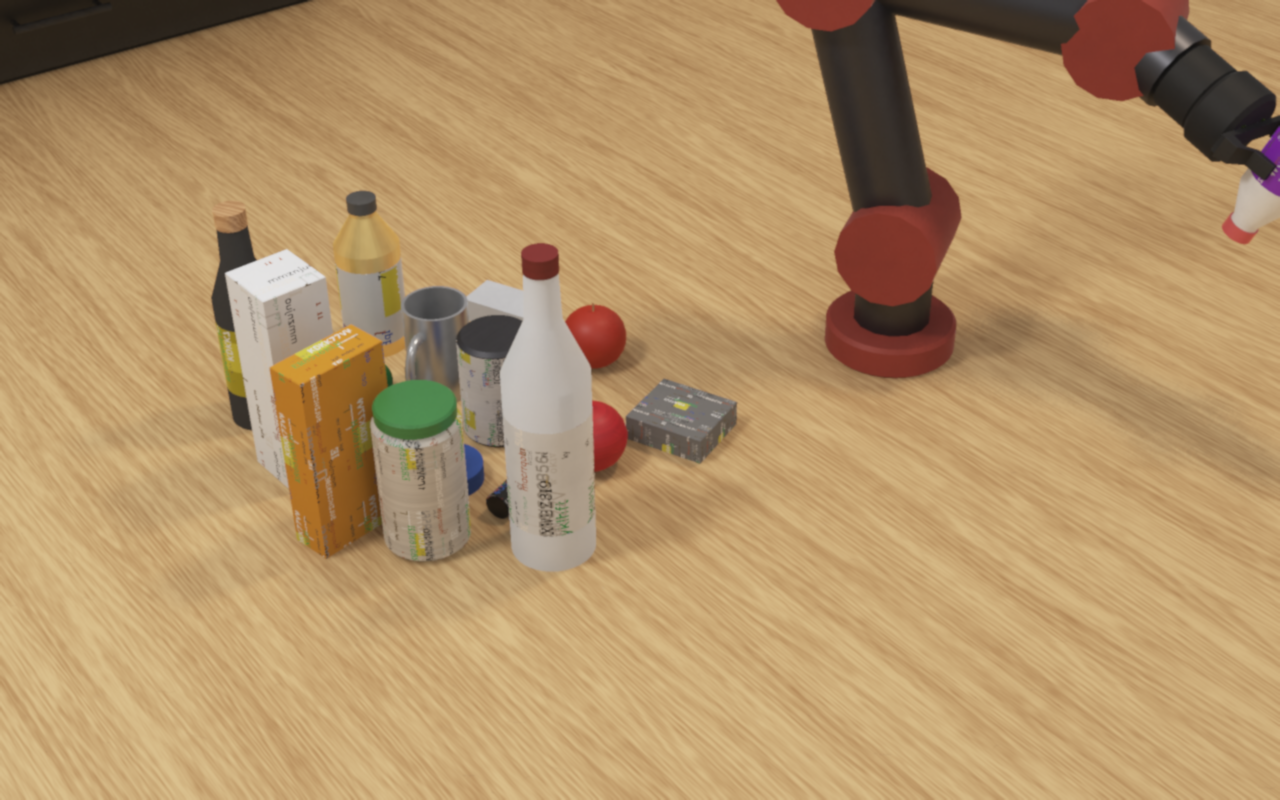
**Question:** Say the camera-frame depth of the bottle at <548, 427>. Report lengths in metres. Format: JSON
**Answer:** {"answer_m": 1.39}

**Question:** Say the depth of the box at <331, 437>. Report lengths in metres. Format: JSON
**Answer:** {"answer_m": 1.44}

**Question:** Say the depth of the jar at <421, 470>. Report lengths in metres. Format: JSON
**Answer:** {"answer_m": 1.43}

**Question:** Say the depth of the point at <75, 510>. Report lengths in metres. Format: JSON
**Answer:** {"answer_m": 1.56}

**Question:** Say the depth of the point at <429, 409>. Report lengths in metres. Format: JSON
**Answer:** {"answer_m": 1.43}

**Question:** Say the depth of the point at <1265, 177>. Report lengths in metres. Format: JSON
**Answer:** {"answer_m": 1.50}

